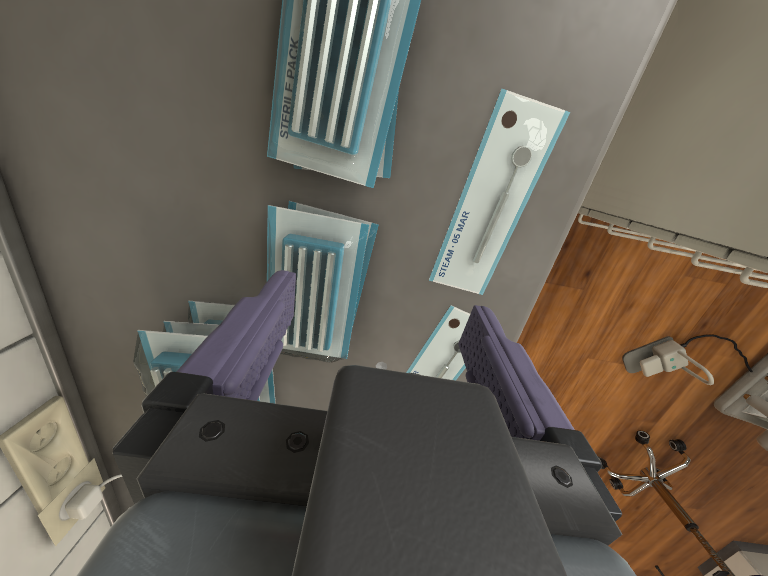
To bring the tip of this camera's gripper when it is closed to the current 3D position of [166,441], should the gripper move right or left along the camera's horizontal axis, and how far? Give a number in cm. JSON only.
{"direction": "left", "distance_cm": 4.2}

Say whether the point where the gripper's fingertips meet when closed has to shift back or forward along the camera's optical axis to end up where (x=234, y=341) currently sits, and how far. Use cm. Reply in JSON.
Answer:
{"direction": "back", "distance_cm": 6.2}

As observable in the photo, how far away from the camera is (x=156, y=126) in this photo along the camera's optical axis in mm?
283

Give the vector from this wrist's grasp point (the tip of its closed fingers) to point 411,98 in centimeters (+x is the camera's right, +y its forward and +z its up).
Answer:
(2.7, 11.1, 19.0)

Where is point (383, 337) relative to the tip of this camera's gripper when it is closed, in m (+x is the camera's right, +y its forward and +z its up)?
(0.000, 0.226, -0.054)

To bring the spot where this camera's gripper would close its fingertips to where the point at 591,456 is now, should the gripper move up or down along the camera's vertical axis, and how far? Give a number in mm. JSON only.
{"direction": "down", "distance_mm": 36}

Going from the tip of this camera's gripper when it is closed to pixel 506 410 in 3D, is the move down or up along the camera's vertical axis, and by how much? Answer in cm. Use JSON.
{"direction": "down", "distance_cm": 3.3}

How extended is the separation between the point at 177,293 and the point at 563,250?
1.28 meters

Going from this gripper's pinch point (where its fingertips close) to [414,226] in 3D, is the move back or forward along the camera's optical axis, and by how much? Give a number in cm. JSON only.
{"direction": "forward", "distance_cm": 16.2}

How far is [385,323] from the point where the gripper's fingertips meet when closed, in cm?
22.0

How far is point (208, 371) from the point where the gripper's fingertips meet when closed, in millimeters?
90

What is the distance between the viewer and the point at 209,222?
323 mm

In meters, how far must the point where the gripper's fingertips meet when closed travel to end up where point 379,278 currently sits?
0.19

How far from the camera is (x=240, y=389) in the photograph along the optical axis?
0.317ft

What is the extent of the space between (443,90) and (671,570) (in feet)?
12.33

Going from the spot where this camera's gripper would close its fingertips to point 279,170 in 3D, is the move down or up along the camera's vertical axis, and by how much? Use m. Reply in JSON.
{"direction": "up", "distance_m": 0.134}

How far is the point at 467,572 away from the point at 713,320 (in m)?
1.93

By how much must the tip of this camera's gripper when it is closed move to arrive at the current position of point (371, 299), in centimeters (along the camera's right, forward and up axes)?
(-1.5, 20.2, -0.2)

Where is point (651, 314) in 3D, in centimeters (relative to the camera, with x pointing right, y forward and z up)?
(118.9, 127.6, -11.8)

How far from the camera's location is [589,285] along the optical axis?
122.3cm
